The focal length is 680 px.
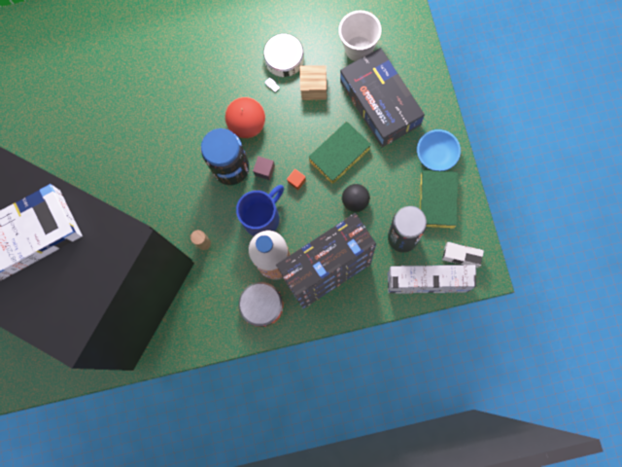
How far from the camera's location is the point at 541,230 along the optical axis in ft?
7.368

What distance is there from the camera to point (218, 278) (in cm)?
136.9

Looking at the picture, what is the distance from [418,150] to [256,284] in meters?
0.421

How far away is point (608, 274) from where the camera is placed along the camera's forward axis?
2.206 m

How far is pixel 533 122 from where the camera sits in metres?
2.323

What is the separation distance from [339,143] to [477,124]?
1.088 m

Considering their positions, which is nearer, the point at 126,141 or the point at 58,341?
the point at 58,341

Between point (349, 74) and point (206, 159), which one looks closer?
point (206, 159)

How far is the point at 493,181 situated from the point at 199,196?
1.219 metres

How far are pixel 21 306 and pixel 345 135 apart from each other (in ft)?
2.263

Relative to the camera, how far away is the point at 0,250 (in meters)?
1.038

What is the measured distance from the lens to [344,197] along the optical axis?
1.346 m

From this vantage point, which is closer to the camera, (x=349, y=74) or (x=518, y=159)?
(x=349, y=74)

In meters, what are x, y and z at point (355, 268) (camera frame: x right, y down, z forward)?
(0.082, 0.064, 1.265)

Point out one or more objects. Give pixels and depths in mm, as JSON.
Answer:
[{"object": "bowl", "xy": [438, 150], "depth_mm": 1400}, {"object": "ball", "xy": [356, 197], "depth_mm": 1333}, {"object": "can", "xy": [284, 54], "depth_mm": 1425}, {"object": "box", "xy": [431, 279], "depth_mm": 1258}]

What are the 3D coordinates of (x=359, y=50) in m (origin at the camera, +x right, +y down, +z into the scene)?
(0.097, -0.368, 1.376)

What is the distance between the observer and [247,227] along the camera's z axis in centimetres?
130.5

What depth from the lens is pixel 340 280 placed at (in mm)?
1302
